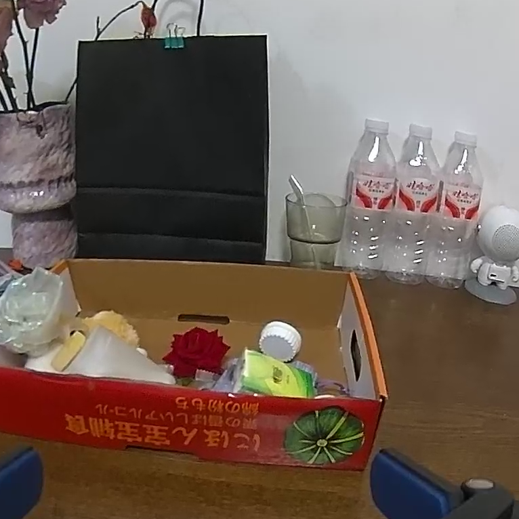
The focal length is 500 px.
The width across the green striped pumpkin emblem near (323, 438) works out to 2.4 inches.
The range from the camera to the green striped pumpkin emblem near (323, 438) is 13.9 inches.
